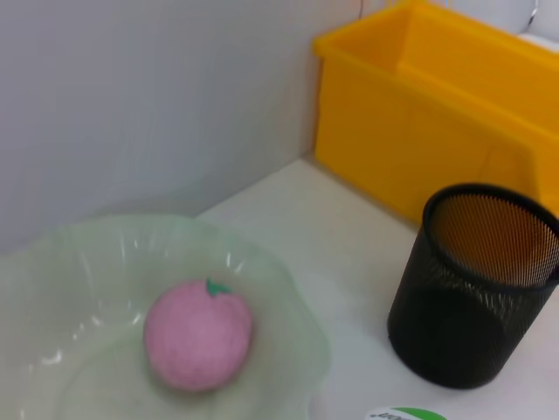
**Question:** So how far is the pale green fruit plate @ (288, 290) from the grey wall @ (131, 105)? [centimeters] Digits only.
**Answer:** 15.1

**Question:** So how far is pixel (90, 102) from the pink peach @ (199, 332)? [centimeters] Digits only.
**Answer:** 14.6

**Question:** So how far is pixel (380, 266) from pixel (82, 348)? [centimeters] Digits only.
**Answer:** 22.2

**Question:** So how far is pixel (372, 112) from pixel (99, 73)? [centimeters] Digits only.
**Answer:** 21.1

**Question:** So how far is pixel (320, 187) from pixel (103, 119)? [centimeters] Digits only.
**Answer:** 21.5

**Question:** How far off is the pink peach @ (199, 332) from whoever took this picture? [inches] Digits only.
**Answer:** 11.7

